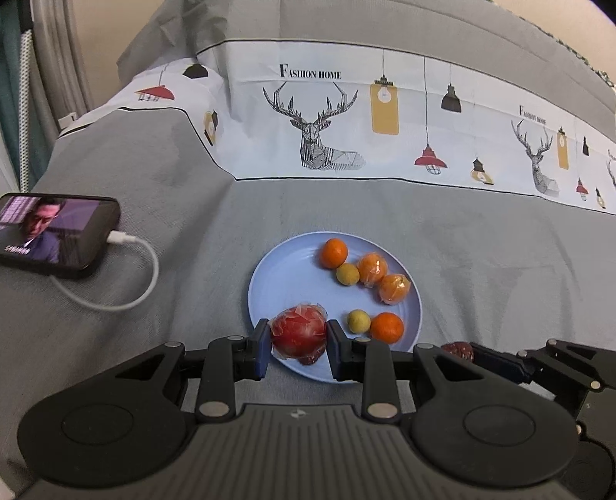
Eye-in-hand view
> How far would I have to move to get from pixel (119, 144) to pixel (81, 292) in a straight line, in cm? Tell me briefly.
Around 18.9 centimetres.
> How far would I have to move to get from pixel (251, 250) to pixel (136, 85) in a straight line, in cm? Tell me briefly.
Around 35.1 centimetres.
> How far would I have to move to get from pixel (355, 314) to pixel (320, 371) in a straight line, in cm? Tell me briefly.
Around 7.2 centimetres.
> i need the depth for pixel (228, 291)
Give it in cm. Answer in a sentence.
That's 32.6 centimetres.
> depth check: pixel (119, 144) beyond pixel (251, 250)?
no
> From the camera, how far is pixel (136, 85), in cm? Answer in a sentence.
Pixel (136, 85) sits about 35.8 centimetres away.
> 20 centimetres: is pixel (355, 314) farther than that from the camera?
yes
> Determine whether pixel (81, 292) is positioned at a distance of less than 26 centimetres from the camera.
yes
